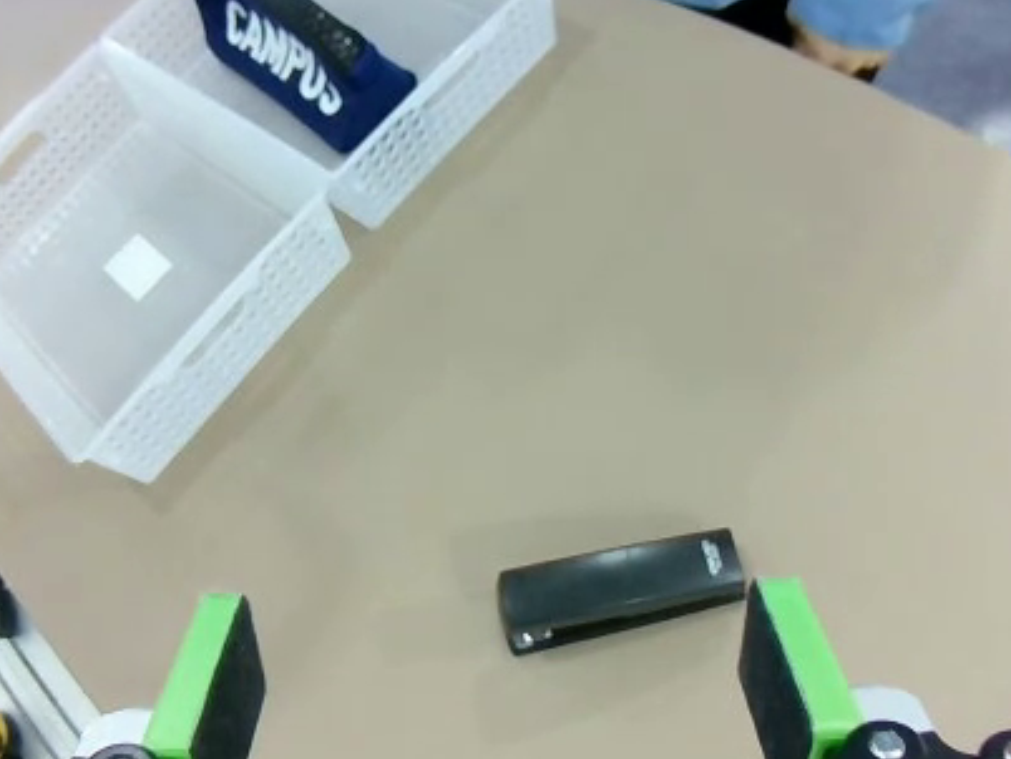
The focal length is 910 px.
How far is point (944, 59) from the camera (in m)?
1.665
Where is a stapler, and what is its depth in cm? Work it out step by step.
Pixel: (622, 591)
Opposite edges: (498, 616), (741, 562)
Span in the image = √((741 - 498)² + (616 - 562)²) = 249 px
True span ≈ 11.5 cm
Depth = focal length × true span / span in the image = 910 × 11.5 / 249 = 42.0 cm
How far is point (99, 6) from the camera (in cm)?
79.0
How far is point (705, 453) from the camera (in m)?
0.464
